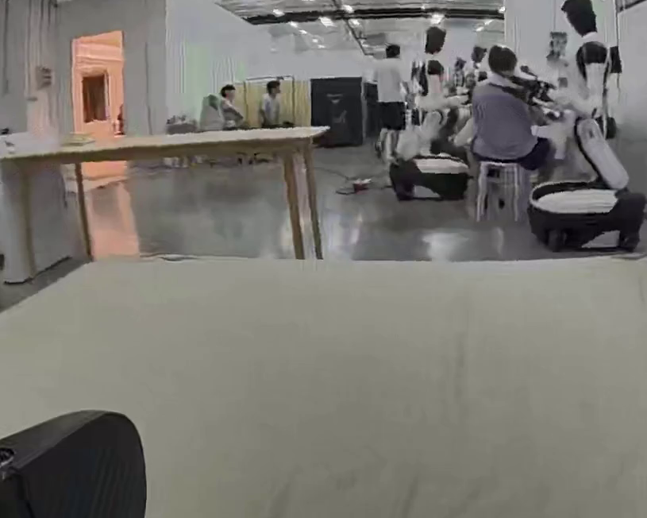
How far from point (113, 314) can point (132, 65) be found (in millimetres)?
6816

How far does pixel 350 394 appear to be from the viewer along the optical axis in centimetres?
63.1

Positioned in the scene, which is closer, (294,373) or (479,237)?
(294,373)

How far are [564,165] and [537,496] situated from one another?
126.58 inches

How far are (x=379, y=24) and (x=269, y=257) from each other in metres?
5.851

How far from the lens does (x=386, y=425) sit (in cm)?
55.9

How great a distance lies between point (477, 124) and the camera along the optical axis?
293.0 centimetres

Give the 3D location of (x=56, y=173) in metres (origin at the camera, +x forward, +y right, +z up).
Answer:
(2.510, -1.682, 0.467)

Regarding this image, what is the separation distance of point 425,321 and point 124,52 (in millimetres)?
7308

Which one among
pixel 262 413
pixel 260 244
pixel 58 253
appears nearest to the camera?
pixel 262 413

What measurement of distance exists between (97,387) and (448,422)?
1.751 ft

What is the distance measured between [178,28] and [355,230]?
5.330m

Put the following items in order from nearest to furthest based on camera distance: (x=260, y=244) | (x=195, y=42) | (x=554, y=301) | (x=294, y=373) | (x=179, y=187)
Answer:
(x=294, y=373) < (x=554, y=301) < (x=260, y=244) < (x=179, y=187) < (x=195, y=42)

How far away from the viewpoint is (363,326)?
833 mm

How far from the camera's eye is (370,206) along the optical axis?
3848 mm

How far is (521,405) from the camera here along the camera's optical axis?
55.4 centimetres

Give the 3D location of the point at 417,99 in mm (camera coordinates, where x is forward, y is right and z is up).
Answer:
(3671, 792, 1375)

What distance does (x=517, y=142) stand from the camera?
2.792 m

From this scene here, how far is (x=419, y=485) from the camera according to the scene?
45.0 cm

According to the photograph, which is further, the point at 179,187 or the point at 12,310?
the point at 179,187

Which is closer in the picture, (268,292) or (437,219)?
(268,292)

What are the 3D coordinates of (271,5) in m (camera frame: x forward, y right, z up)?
(7.222, -1.064, 4.453)

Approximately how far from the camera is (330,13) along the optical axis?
6913 millimetres
